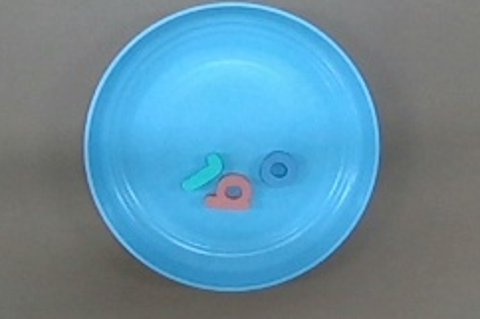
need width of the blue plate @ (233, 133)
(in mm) 197 mm wide.
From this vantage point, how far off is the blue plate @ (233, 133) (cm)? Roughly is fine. Depth: 53 cm.
